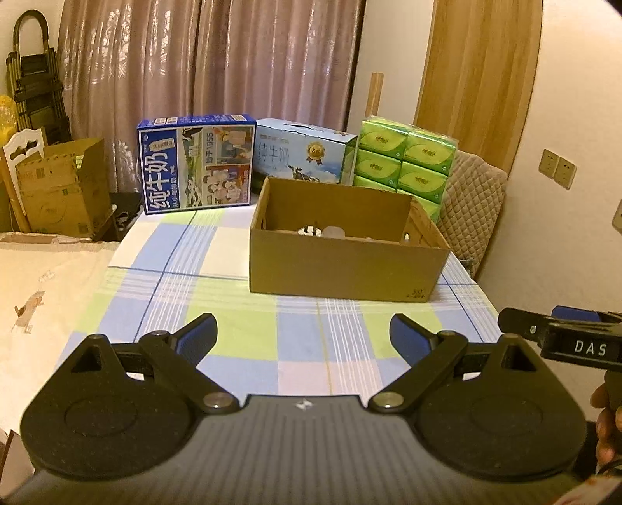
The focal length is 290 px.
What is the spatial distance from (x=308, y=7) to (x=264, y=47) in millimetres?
334

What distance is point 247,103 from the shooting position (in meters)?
1.472

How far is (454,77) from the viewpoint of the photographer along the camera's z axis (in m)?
0.717

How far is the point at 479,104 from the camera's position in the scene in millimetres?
769

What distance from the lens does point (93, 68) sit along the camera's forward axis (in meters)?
1.140

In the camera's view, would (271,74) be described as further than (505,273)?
Yes

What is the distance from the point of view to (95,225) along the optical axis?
3.483 ft

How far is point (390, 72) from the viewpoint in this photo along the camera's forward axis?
37.48 inches

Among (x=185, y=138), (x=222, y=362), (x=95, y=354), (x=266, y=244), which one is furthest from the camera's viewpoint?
(x=185, y=138)

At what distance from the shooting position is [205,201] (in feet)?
2.259

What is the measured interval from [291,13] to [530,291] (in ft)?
5.585

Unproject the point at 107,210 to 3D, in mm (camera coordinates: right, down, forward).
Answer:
(-959, -176, 1184)

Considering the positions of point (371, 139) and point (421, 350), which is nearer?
point (421, 350)

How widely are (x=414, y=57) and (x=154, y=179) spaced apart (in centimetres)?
86.4

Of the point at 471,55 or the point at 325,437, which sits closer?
the point at 325,437

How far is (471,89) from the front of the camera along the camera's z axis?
2.414 feet

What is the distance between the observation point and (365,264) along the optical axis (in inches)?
17.90

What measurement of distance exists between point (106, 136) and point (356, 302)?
5.833 ft

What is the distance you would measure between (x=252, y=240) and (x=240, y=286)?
4.48 inches

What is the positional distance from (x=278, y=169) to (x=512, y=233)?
914 mm

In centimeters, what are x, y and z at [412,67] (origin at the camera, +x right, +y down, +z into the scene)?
(36.0, -59.0, 77.6)

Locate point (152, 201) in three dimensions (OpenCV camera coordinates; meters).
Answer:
(-0.364, -0.110, 0.628)

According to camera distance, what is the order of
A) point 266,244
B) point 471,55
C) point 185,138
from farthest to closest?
point 471,55
point 185,138
point 266,244
